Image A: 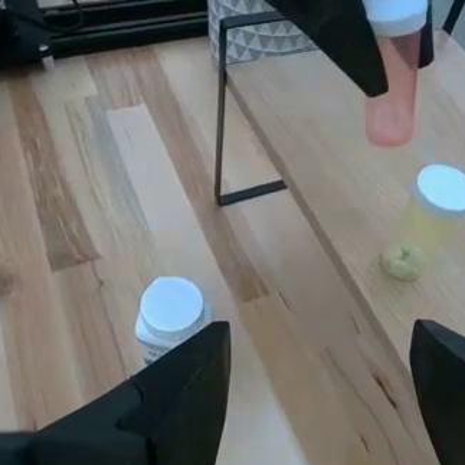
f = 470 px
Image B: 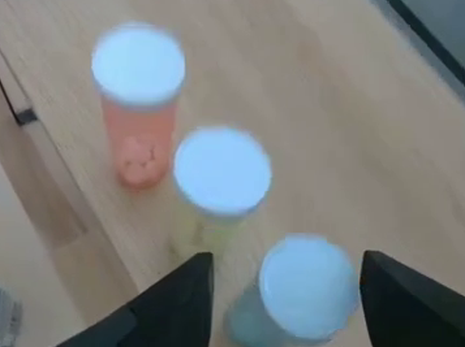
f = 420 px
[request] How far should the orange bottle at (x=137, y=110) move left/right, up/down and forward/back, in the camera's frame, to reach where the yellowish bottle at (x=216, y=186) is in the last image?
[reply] 24 millimetres to the right, 23 millimetres down, 10 millimetres back
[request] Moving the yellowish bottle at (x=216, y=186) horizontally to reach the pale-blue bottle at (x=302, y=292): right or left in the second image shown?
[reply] Right
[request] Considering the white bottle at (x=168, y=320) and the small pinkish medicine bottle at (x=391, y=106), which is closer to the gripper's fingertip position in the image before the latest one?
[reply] The small pinkish medicine bottle
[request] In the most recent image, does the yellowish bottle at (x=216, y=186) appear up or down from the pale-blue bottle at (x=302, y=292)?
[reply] Up
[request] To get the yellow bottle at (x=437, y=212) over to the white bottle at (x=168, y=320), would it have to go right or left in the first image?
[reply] Left
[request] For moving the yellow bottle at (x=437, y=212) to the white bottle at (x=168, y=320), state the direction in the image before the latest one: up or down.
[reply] Down
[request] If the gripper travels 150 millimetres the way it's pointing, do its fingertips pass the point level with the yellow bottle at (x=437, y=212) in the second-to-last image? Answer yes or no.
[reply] Yes
